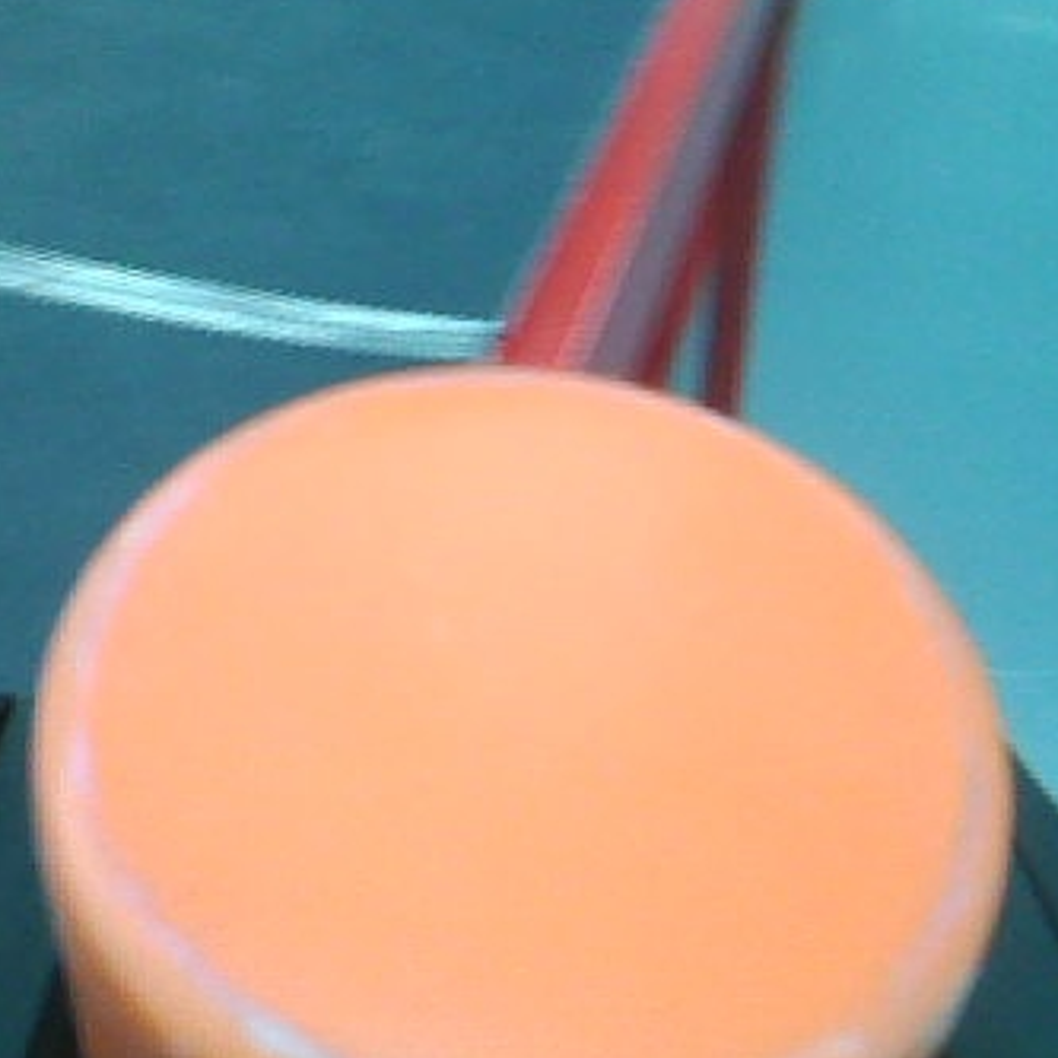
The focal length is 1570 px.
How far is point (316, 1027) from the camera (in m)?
0.066
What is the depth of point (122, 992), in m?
0.069
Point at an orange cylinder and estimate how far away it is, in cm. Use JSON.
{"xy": [516, 703], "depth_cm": 8.0}
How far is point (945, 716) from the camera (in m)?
0.080
